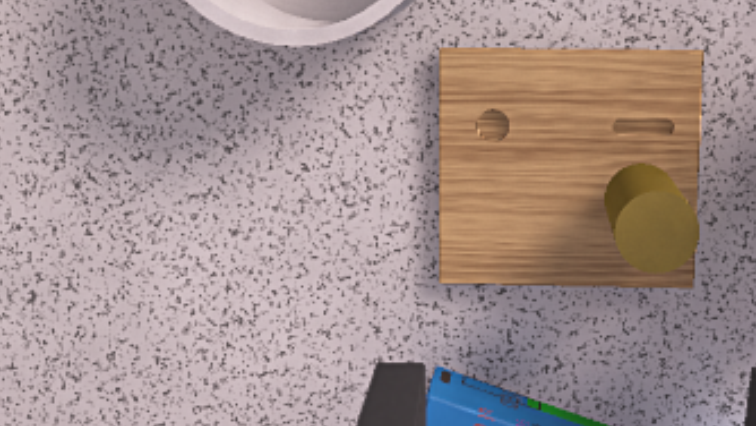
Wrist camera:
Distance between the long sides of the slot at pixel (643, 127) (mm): 6
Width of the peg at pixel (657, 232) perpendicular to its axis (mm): 24
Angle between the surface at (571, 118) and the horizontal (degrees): 0
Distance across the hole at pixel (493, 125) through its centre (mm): 11
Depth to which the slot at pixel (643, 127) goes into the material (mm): 3
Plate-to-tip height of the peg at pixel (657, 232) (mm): 49
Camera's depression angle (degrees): 75
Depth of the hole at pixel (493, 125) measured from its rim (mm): 4
